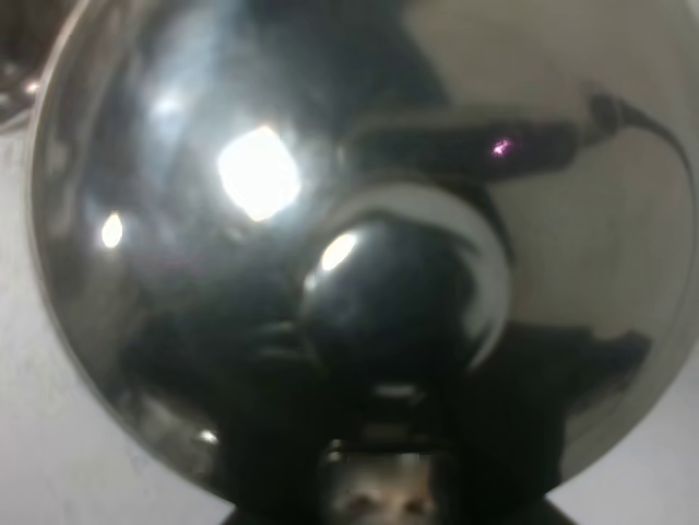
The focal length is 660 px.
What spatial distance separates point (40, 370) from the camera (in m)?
0.245

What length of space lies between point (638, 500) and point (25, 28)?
29.3 centimetres

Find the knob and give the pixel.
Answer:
(400,279)

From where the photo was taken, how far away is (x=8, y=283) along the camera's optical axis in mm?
238

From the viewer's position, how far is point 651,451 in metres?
0.278

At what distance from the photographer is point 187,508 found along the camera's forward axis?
0.259 m

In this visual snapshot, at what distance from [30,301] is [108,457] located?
0.065 metres

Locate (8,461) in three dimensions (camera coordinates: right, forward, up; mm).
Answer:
(-128, 250, -73)

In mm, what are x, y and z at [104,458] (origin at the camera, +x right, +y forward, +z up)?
(-94, 253, -73)

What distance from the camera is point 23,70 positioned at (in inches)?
8.83

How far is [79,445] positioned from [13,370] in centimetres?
3.7

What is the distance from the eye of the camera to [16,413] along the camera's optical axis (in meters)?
0.247

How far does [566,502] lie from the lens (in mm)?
278

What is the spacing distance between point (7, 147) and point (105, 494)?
0.435 ft

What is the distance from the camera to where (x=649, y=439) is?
277 mm
